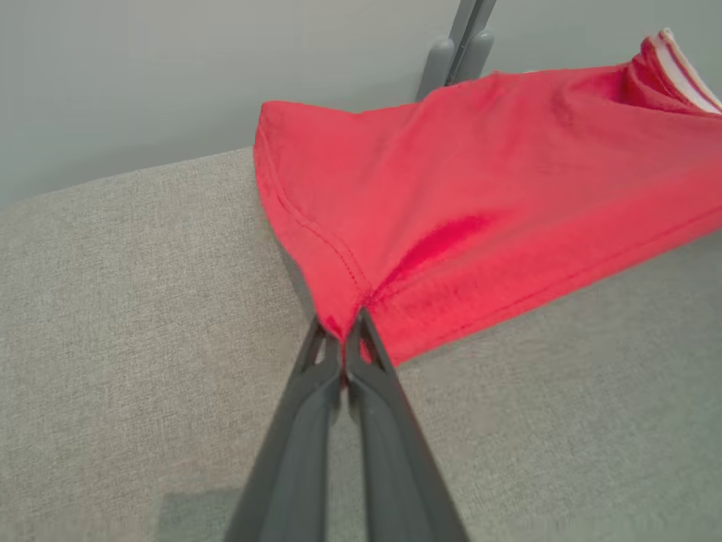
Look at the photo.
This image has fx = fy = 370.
Can you tell if the surface at (x=134, y=231) is closer to the camera than the surface at (x=191, y=463)? (Y/N)

N

From the camera, how far is the surface at (x=629, y=388)? [mm] Digits only.

231

Is the distance from the camera to the surface at (x=675, y=373) greater than the distance to the surface at (x=482, y=523)? (Y/N)

Y

What distance separates the surface at (x=205, y=218) from the camera? [mm] Digits only.

245

What's the distance from my viewpoint to the surface at (x=699, y=397)? [mm] Digits only.

238

Length of the straight line joining the surface at (x=205, y=218) and the surface at (x=482, y=523)? [mm] Digits only.

241

